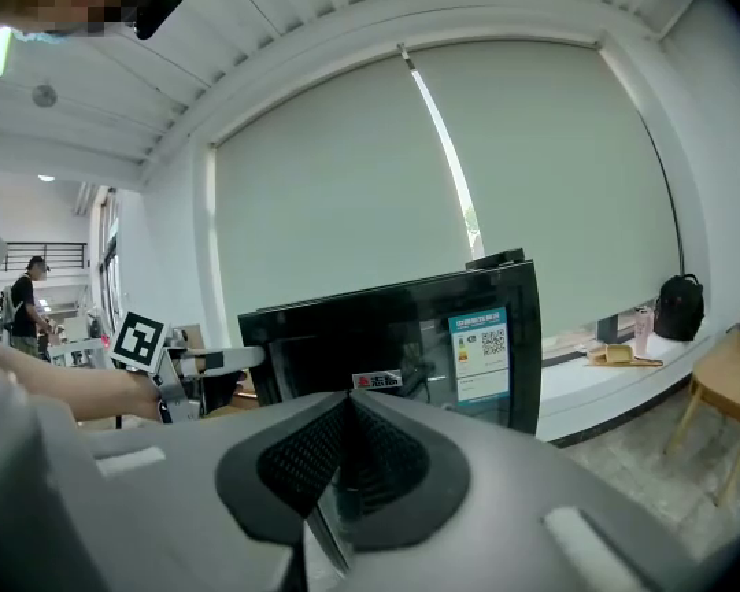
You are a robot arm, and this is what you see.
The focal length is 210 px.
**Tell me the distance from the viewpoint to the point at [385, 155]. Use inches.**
About 38.7 inches

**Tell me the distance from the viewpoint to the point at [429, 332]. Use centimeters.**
About 21.6 centimeters

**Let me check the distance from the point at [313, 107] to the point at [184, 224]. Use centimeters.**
About 124.9 centimeters

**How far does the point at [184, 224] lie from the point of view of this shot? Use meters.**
About 1.157 meters

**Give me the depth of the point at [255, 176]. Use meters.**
About 1.169 meters

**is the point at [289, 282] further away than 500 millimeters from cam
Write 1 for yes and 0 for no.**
1

